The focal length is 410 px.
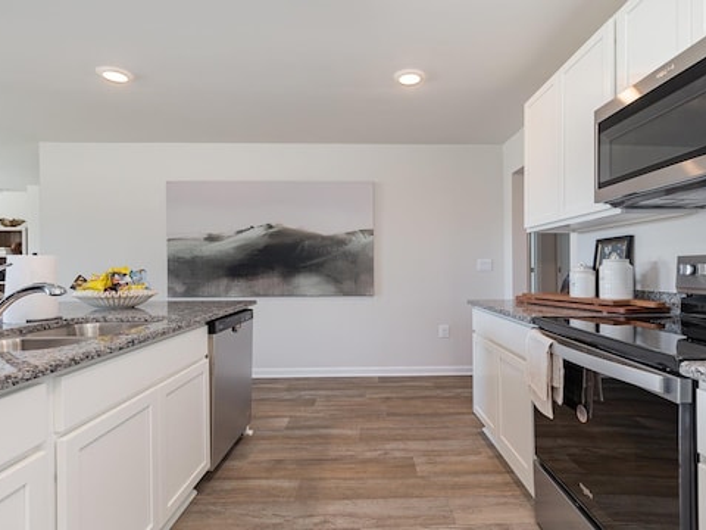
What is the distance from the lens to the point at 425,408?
9.97 feet

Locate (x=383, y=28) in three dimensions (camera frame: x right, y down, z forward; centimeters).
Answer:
(16, -119, 207)

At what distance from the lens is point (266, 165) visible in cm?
408

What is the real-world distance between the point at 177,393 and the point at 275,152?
2.85m

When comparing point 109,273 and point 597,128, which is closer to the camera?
point 597,128

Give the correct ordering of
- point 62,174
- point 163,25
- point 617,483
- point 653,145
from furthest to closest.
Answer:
point 62,174 > point 163,25 > point 653,145 > point 617,483

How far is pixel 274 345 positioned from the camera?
4.06m

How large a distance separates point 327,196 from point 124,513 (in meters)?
3.06

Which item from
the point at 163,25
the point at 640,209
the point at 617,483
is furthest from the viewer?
the point at 163,25

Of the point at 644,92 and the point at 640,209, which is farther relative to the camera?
the point at 640,209

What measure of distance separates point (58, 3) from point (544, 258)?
13.0ft

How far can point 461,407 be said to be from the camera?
305 cm

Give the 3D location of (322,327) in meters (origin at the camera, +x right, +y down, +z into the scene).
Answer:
(-0.28, 0.61, 4.05)

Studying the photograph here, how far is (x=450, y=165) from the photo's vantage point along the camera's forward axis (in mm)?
4037

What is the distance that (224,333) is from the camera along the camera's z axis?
220cm

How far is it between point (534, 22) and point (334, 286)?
267 cm

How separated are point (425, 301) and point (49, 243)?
12.0 ft

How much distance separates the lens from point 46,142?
13.4 ft

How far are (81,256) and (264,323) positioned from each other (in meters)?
1.86

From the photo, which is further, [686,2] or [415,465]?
[415,465]

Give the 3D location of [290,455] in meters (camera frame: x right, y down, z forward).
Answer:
(-0.34, 1.07, 2.35)

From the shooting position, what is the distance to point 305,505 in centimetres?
186

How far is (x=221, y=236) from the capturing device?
159 inches
